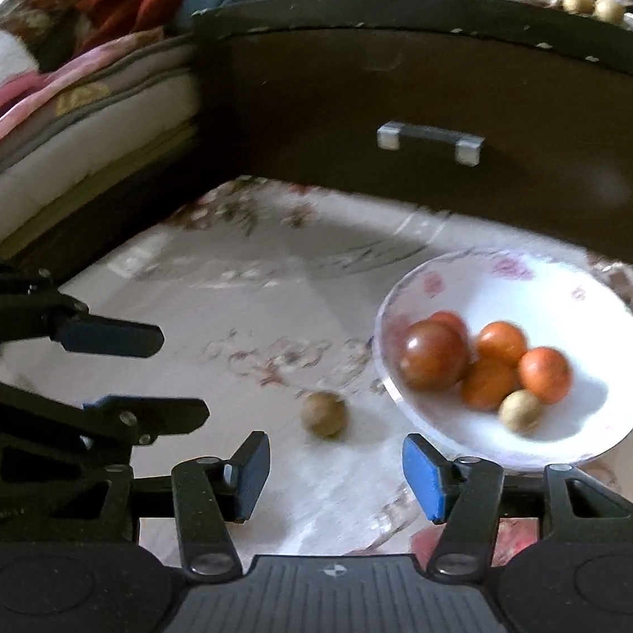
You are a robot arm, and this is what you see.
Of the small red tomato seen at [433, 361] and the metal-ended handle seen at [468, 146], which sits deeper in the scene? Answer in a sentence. Ranking the small red tomato seen at [433, 361] and the metal-ended handle seen at [468, 146] by depth, the farther comes out as the metal-ended handle.
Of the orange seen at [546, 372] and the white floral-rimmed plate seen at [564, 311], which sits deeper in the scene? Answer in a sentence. Ranking the orange seen at [546, 372] and the white floral-rimmed plate seen at [564, 311] by depth, the farther comes out as the white floral-rimmed plate.
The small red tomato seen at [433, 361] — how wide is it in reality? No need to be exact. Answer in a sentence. The small red tomato seen at [433, 361] is approximately 4 cm in width.
